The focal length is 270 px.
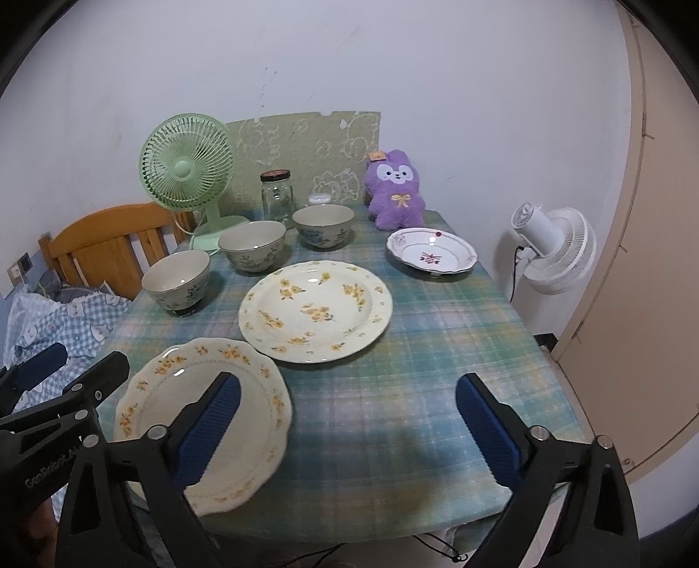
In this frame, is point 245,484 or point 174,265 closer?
point 245,484

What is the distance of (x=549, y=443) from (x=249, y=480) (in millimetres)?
220

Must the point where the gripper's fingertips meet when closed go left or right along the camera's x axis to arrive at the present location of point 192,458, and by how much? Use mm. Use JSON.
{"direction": "left", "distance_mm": 50}

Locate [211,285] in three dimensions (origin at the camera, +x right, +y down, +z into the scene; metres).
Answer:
(-0.252, -0.027, 0.454)

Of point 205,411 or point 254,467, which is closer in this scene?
point 205,411

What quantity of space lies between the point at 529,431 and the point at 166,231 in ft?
3.13

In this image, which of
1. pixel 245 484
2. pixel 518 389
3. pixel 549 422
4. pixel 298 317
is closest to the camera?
pixel 245 484

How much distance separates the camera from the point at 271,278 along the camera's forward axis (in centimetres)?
40.7

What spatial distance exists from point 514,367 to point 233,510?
0.36 meters

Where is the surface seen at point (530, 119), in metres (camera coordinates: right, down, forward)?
(0.560, -0.554, 0.541)

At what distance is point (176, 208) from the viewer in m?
0.47

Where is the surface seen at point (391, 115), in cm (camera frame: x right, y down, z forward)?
(11.4, -47.7, 57.4)

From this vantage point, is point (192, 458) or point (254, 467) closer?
point (192, 458)

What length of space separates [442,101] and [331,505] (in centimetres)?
83.9

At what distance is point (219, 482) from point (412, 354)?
264 mm

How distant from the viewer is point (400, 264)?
494mm

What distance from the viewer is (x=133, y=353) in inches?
12.47

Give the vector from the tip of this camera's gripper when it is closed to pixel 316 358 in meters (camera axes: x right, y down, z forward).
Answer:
(-0.035, 0.027, 0.155)

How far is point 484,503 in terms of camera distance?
17.4 cm

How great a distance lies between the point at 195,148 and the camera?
394 millimetres

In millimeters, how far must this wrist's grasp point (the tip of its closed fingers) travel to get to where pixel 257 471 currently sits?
149

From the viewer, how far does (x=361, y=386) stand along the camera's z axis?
11.53 inches

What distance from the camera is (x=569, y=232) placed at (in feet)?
1.84

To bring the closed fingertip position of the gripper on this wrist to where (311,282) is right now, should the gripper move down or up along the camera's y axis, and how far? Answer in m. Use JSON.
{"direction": "up", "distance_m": 0.063}

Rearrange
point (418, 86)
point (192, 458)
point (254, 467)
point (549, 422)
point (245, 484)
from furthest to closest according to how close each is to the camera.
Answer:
point (418, 86) > point (549, 422) > point (254, 467) > point (245, 484) > point (192, 458)

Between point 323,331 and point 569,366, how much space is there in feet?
4.58

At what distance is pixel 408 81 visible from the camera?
0.51m
